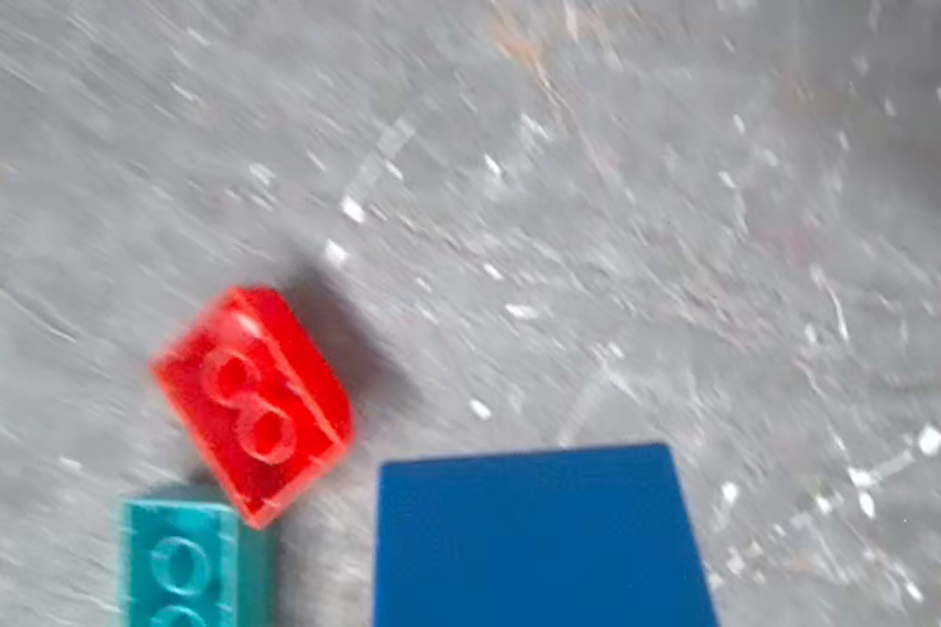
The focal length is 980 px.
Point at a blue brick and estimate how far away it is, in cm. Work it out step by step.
Pixel: (195, 557)
Endpoints: (122, 603), (267, 605)
Size in pixels = sqrt((267 - 122)**2 + (605 - 603)**2) = 145 px
Physical size ~ 3.7 cm
Distance from the camera = focal length * physical size / size in pixels = 980 * 3.7 / 145 = 25.0 cm
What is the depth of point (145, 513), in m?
0.246
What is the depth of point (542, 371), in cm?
24.7
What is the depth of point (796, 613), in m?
0.234
